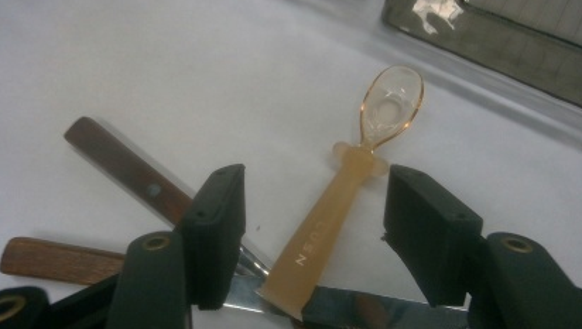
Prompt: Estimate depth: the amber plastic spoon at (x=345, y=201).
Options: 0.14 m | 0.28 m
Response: 0.14 m

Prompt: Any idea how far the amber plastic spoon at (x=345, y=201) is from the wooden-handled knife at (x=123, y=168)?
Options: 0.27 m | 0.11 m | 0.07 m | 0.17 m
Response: 0.11 m

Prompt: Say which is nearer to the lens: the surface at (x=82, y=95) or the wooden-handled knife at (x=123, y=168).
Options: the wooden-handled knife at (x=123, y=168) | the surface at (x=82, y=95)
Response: the wooden-handled knife at (x=123, y=168)

